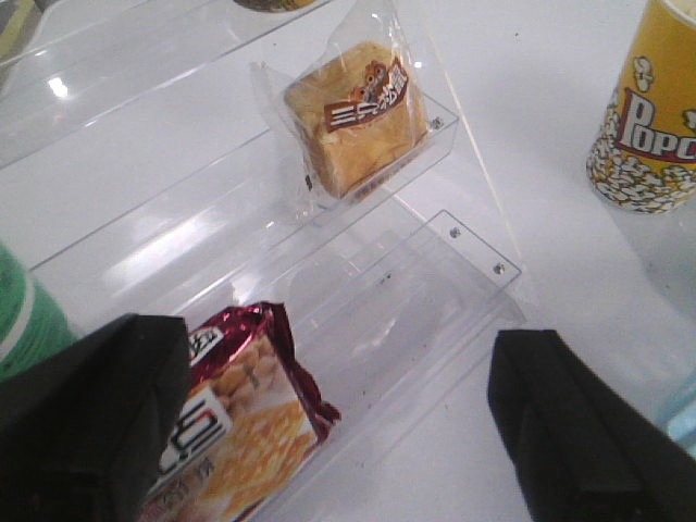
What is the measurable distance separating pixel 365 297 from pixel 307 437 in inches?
4.94

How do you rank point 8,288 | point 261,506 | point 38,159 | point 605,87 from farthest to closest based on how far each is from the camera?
1. point 605,87
2. point 38,159
3. point 261,506
4. point 8,288

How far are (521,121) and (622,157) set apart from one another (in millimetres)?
121

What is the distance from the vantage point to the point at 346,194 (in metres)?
0.316

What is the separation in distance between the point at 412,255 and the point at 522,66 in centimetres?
26.9

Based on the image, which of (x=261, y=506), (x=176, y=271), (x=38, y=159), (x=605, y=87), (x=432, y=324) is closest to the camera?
(x=261, y=506)

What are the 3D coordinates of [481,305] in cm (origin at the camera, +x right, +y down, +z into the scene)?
(10.2, 5.3, 41.1)

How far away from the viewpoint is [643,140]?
1.312 feet

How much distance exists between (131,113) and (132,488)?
532 millimetres

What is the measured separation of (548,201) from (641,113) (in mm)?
105

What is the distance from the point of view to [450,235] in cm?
44.9

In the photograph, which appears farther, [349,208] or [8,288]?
[349,208]

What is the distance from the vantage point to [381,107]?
0.287 metres

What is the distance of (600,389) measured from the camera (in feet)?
0.284

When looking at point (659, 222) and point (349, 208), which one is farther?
point (659, 222)

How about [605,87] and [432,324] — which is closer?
[432,324]

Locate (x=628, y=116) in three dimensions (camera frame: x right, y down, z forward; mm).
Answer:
(208, -90, 401)

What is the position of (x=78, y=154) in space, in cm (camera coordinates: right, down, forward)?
(-25.8, -7.8, 51.4)

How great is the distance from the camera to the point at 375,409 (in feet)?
1.206

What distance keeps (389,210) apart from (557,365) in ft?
1.229

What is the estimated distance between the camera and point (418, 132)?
33.4 cm

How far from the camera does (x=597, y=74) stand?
0.559 m

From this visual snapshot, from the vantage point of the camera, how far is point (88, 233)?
18.10 inches
